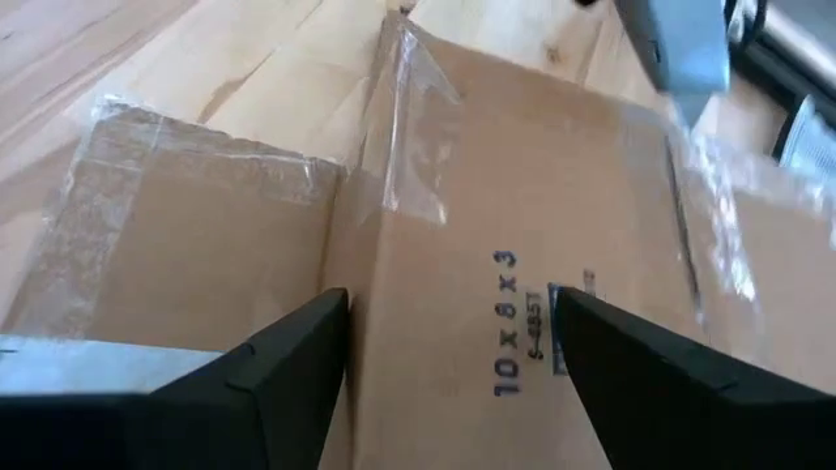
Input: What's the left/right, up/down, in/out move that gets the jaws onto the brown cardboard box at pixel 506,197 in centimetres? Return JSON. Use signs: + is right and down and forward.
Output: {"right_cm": 1.5, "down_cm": -2.3, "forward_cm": 2.1}
